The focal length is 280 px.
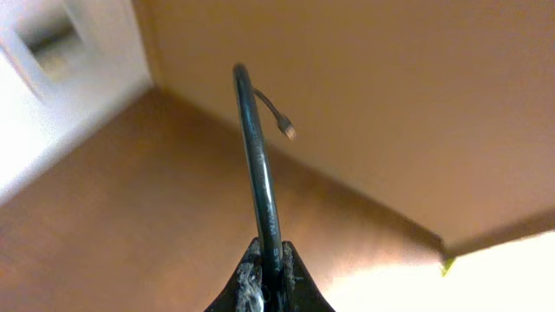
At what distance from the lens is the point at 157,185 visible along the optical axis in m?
0.58

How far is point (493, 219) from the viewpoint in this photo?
519mm

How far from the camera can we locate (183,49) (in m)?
0.59

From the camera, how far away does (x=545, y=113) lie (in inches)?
14.13

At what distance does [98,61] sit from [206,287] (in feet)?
1.56

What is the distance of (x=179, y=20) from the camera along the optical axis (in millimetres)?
533

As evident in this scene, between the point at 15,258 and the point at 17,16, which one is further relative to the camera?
the point at 15,258

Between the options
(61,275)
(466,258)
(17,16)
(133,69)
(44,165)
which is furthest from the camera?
(133,69)

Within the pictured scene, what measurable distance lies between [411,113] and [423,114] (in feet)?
0.06

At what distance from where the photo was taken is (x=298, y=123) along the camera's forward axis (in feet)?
1.90

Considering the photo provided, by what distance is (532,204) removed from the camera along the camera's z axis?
0.46 metres

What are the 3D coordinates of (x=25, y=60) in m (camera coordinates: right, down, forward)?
(-0.384, -0.146, 0.429)

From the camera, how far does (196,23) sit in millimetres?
521

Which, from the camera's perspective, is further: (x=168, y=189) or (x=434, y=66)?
(x=168, y=189)

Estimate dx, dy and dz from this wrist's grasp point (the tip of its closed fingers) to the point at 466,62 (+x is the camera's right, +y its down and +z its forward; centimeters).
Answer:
(24.5, -15.3, 26.3)

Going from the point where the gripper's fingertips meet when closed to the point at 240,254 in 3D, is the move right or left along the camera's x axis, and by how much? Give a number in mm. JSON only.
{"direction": "left", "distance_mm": 65}

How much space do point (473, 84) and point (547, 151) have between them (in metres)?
0.15

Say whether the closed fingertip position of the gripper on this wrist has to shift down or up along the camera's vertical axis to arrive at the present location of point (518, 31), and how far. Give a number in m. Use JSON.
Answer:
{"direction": "up", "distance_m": 0.172}

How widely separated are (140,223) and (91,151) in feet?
0.67

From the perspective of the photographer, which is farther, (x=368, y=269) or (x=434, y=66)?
(x=368, y=269)

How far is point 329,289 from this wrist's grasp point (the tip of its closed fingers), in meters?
0.49

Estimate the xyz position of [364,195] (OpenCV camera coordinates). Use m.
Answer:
(0.206, 0.093, 0.645)

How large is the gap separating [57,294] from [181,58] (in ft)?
1.59

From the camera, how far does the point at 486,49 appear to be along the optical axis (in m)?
0.34

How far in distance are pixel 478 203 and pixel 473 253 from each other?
138 mm

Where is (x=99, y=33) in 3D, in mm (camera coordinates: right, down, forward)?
(-328, -227, 521)

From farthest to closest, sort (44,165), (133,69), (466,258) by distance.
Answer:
(133,69)
(466,258)
(44,165)
